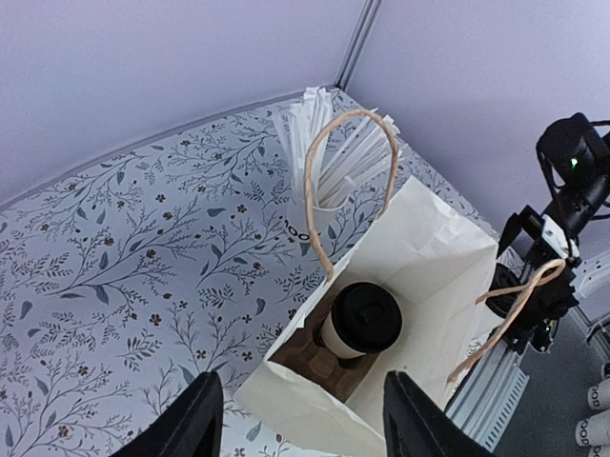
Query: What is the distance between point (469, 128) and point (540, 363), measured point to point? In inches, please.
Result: 22.7
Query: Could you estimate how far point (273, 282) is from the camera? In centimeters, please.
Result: 48.6
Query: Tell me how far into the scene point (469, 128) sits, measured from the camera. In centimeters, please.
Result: 71.4
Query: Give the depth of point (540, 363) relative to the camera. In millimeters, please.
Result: 515
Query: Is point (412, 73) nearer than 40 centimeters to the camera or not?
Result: no
